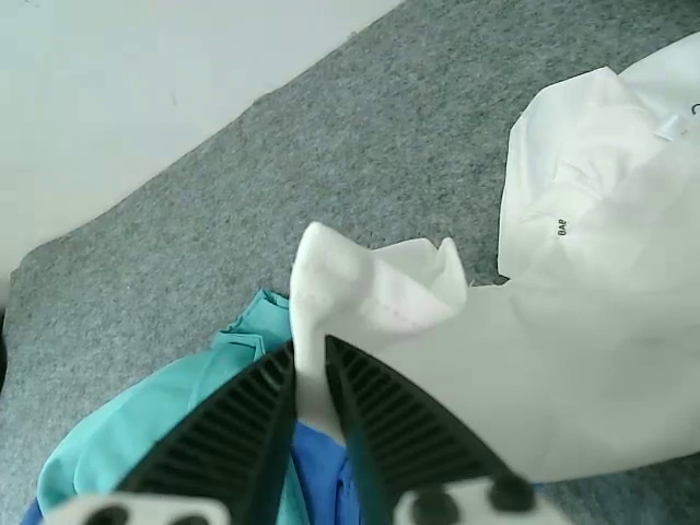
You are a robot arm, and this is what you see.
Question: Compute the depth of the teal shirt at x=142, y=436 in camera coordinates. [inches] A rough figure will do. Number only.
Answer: 12

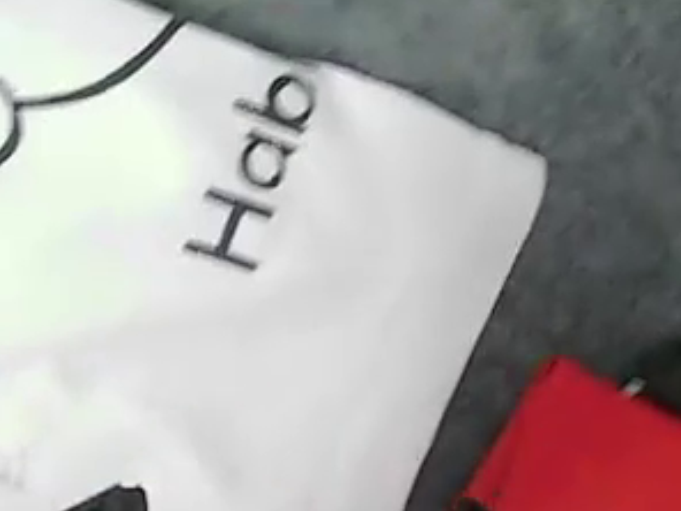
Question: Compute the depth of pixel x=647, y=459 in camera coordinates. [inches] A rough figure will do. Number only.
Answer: 10

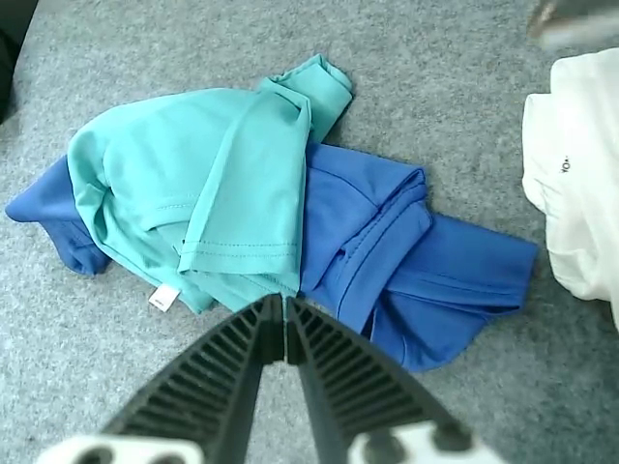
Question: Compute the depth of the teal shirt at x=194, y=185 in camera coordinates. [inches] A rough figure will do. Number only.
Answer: 11

